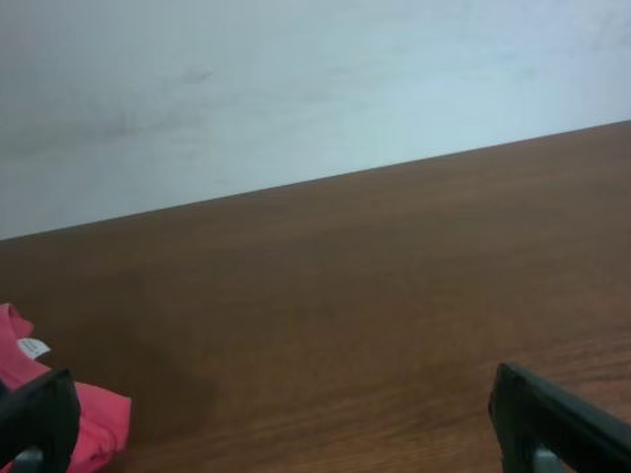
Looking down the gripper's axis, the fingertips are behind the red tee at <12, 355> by 5.5 inches.
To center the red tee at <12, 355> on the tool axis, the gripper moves 6.9 inches to the left and 4.5 inches down.
